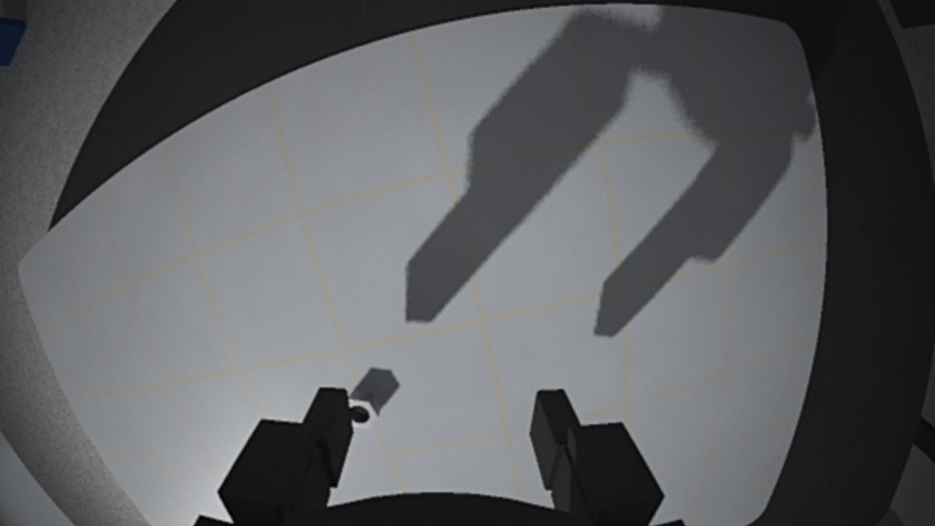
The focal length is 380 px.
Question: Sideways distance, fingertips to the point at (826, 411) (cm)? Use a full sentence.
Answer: The lateral shift required before the jaws line up with the point at (826, 411) is 23.9 cm to the right.

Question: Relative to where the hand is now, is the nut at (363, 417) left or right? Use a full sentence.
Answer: To line up with the nut at (363, 417), the gripper must shift left.

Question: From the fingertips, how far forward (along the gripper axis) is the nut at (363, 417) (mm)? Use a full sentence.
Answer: Moving straight along its axis, the tool tip reaches the level of the nut at (363, 417) after 19 mm.

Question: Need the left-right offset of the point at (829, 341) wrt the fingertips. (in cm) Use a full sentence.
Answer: The lateral offset of the point at (829, 341) from the gripper fingertips is 20.8 cm to the right.

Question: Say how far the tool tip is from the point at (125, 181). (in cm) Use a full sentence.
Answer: The separation between the fingertips and the point at (125, 181) measures 16.1 cm.

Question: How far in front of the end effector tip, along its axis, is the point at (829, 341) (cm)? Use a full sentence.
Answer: Measured along the approach axis, the fingertips are short of the point at (829, 341) by 1.4 cm.

